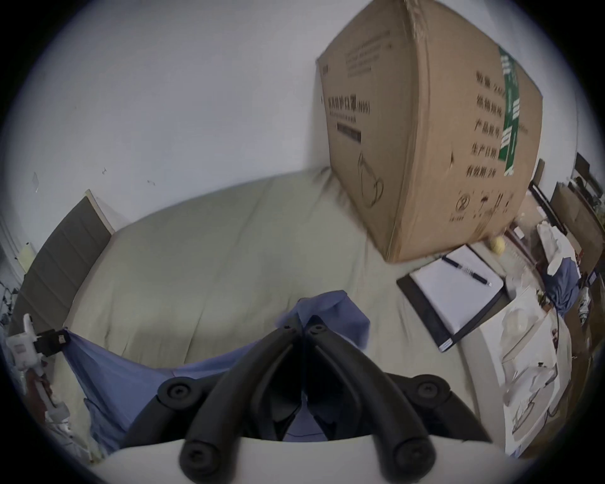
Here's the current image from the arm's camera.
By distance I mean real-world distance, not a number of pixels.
Let me check the distance from pixel (245, 293) to pixel (240, 267).
=> Roughly 7.7 cm
Guess how far pixel (409, 308) is from the lens.
=> Roughly 27.1 cm
Would you say pixel (326, 348) or pixel (361, 236) is farther from the camera?
=> Pixel (361, 236)
